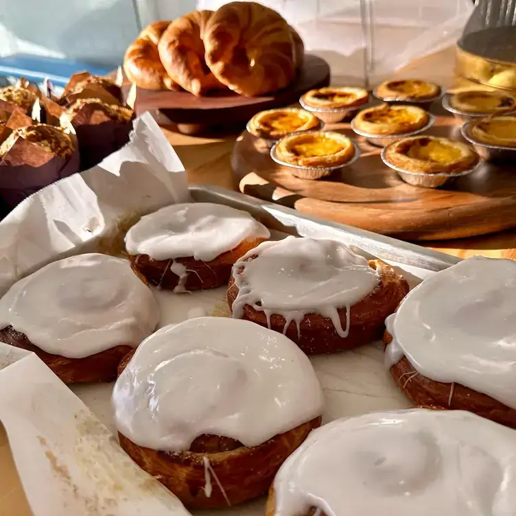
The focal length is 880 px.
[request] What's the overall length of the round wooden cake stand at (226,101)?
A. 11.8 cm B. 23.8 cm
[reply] B
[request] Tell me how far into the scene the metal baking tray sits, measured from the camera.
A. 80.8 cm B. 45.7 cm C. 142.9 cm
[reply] A
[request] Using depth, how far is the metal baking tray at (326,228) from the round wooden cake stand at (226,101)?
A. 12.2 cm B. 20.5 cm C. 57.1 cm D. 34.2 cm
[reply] D
